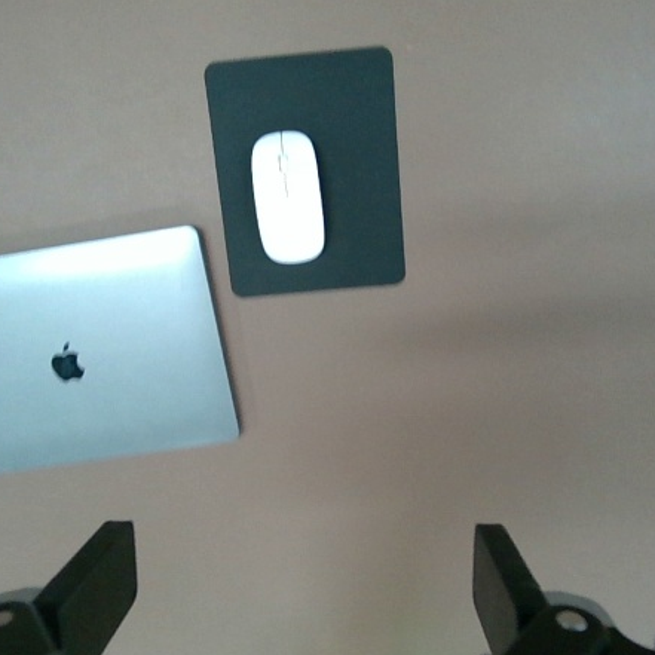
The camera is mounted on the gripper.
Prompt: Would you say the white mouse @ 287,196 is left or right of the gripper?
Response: Left

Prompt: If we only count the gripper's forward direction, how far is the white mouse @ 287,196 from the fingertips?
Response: Approx. 35.6 centimetres

